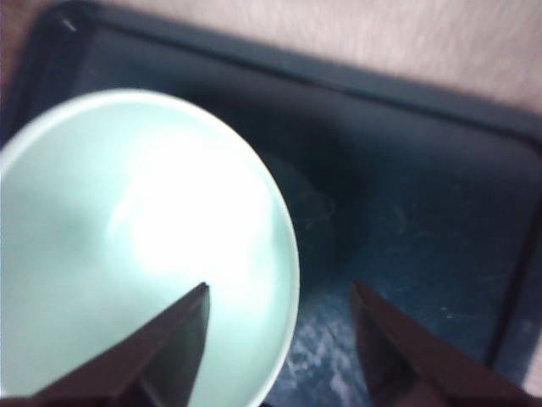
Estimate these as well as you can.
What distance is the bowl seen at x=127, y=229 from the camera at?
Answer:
0.176 meters.
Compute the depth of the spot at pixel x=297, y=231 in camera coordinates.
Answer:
0.168 meters.
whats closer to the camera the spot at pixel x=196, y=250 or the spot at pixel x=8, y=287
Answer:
The spot at pixel x=8, y=287.
